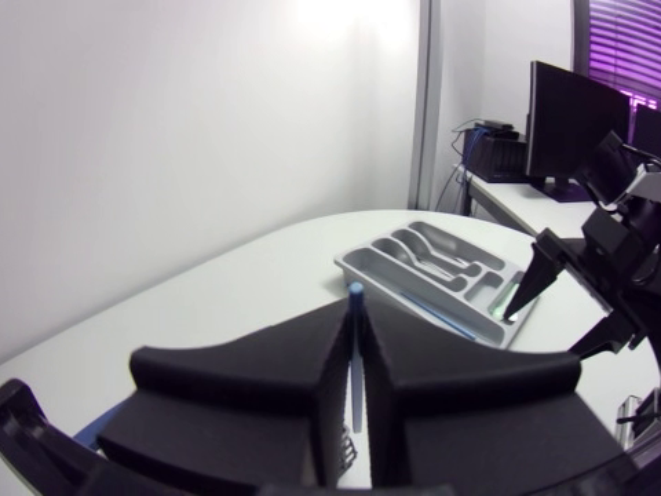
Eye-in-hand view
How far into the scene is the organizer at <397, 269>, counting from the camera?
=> roughly 60.5 cm
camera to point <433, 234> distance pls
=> roughly 73.9 cm
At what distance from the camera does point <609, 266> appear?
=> roughly 19.3 cm
